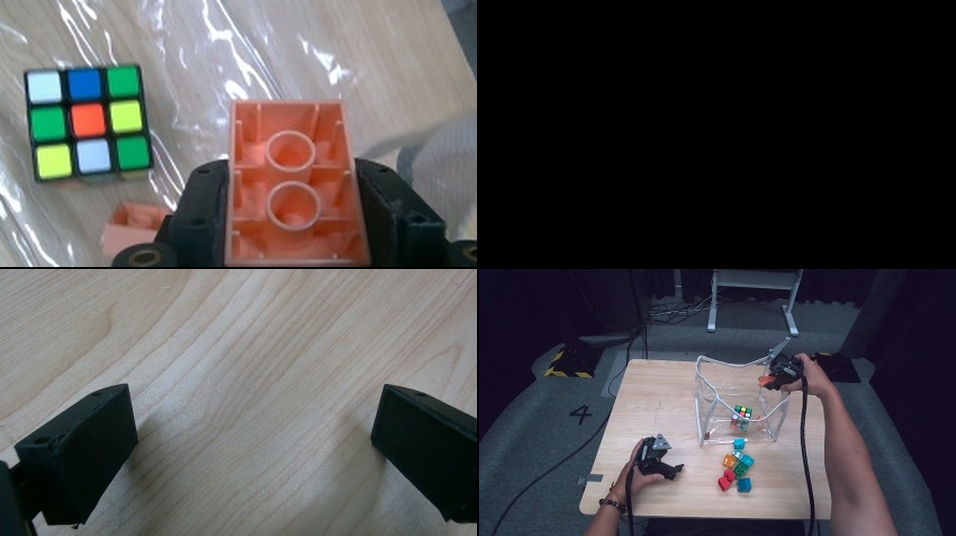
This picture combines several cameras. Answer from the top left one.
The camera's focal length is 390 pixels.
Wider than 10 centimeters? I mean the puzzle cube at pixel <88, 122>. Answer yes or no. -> no
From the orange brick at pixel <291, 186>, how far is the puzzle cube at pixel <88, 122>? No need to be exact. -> 14 centimeters
